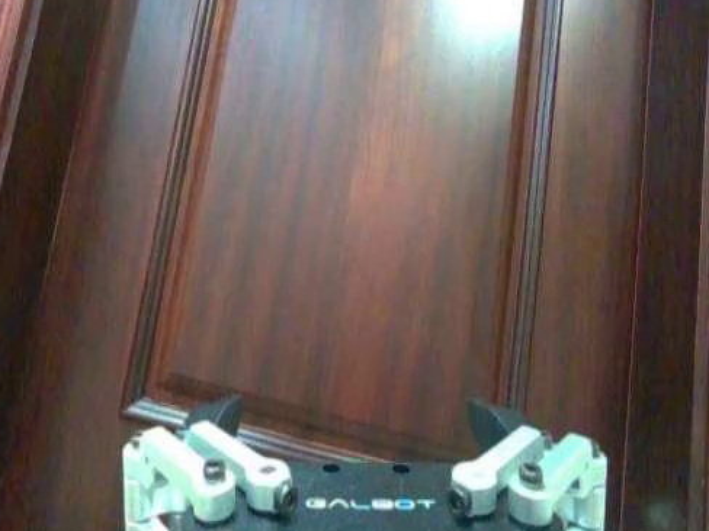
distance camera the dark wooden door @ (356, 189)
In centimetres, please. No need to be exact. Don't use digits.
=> fifty-five centimetres
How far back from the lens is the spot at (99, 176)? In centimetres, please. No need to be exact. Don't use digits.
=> fifty-two centimetres
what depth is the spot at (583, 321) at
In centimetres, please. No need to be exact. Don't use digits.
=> fifty-four centimetres
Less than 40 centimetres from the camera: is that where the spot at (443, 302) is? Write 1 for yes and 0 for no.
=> 0
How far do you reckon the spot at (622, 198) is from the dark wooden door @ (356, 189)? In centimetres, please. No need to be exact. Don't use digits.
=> thirty-one centimetres
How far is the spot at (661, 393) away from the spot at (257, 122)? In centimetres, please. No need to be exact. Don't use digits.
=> forty-eight centimetres
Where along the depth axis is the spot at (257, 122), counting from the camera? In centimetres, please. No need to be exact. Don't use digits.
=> fifty-five centimetres
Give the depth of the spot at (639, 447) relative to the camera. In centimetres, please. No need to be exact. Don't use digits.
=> fifty centimetres
